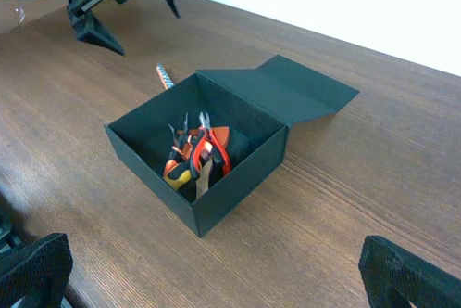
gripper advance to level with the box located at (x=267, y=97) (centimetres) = 41
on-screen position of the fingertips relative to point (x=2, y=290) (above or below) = above
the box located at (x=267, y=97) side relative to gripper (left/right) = right
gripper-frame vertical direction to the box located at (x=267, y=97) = down
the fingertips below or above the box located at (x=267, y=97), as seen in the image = below
